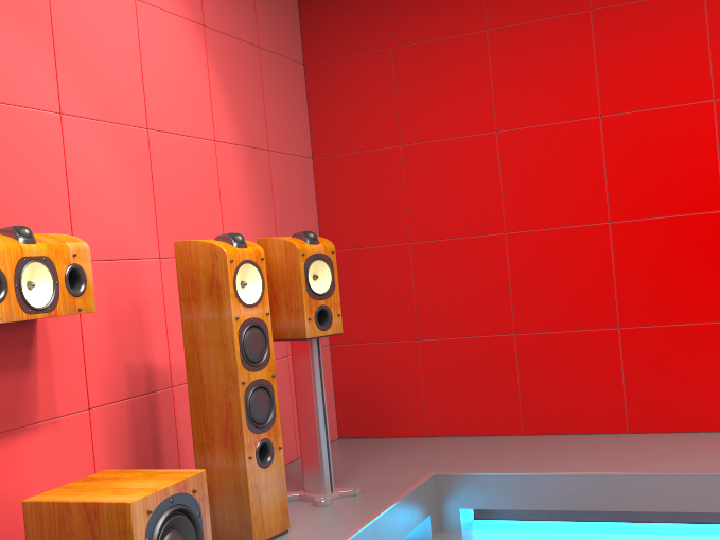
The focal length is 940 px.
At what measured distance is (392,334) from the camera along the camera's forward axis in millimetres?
4868

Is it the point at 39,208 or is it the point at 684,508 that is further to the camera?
the point at 684,508

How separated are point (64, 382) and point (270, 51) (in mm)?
2228

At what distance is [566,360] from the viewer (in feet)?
14.9

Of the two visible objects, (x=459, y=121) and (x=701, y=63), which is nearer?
(x=701, y=63)

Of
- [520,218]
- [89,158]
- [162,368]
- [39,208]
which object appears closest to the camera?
[39,208]

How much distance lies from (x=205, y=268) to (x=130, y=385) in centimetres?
58

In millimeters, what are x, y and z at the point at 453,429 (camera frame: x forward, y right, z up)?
(4764, 473, -807)

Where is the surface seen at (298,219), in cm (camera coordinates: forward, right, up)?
(478, -31, 26)

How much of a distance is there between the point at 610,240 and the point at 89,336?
2.47 m

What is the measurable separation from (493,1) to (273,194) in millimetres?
1429

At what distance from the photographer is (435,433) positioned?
4.80 metres

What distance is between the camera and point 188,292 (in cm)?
318

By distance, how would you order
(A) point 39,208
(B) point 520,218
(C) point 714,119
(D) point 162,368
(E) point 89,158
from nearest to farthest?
(A) point 39,208, (E) point 89,158, (D) point 162,368, (C) point 714,119, (B) point 520,218

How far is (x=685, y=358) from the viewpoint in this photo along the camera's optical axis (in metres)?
4.33

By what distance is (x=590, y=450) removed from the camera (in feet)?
13.6

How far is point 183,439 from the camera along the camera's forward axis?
3.66m

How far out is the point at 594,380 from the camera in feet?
14.7

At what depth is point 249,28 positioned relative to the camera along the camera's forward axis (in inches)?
176

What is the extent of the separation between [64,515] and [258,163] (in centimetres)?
233

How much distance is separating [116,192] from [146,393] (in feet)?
2.44

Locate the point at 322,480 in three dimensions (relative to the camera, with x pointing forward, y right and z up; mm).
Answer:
(3674, -146, -824)

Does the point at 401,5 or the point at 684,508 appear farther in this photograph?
the point at 401,5
